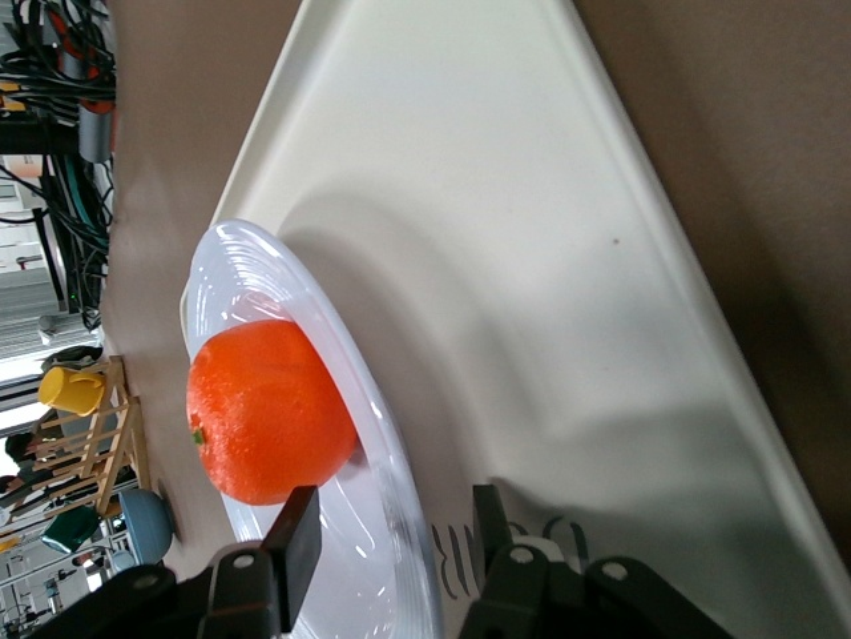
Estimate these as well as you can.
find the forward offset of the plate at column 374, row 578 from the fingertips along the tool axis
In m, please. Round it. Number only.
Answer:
0.05
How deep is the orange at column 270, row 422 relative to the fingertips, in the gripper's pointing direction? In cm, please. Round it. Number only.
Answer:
2
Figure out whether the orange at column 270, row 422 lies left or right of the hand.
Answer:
left
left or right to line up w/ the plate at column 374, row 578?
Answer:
left
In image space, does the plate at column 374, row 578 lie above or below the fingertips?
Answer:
below
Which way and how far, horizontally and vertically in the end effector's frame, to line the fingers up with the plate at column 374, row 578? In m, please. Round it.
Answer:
left 0.01, down 0.06
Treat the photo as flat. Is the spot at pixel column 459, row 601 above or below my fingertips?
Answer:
below
